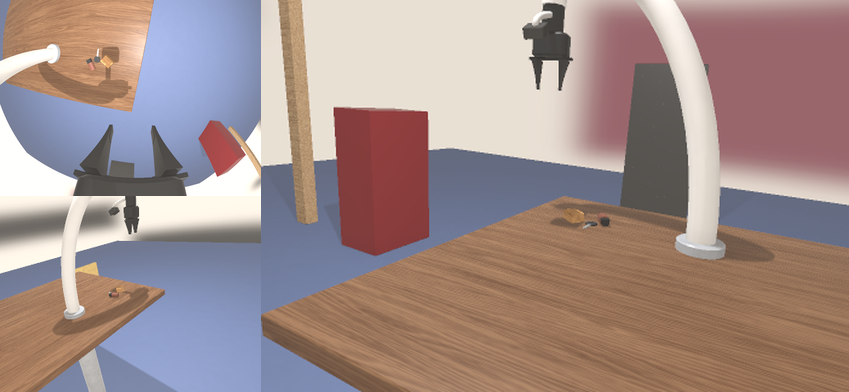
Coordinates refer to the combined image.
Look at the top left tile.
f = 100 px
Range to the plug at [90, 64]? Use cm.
The camera is 35.1 cm from the plug at [90, 64].
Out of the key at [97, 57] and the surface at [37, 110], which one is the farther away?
The surface at [37, 110].
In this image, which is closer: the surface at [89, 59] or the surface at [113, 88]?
The closer one is the surface at [89, 59].
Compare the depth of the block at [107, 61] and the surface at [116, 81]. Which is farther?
The surface at [116, 81] is further.
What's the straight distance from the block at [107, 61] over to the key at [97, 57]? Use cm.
Looks like 5.1 cm.
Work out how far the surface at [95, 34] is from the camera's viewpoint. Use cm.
Roughly 31.8 cm from the viewpoint.
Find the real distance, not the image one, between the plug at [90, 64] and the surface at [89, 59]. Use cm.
About 2.1 cm.
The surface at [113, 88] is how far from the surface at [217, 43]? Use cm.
129.1 cm
